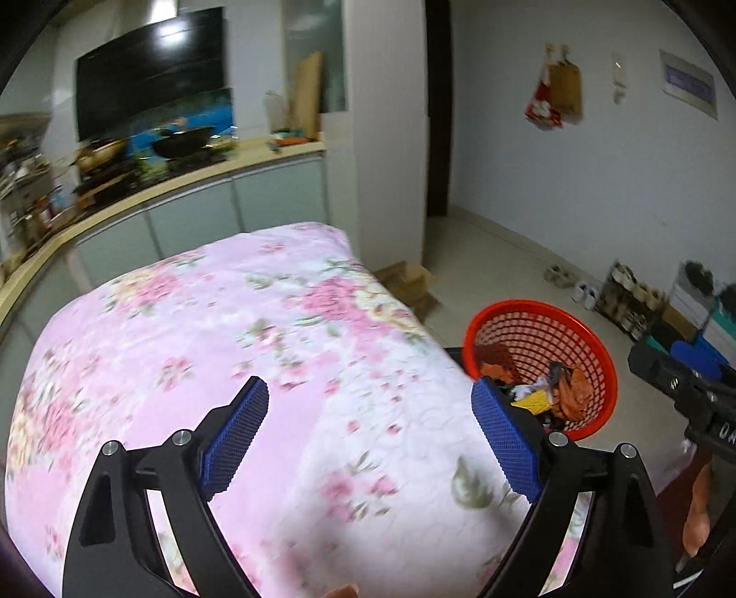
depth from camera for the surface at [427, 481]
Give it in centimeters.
16.6 cm

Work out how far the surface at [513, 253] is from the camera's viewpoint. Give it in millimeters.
1826 mm

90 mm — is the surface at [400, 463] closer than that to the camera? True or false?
false

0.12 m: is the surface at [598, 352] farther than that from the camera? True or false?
true

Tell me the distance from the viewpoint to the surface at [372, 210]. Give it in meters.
1.010 m

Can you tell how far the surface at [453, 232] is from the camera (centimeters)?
209.2 cm

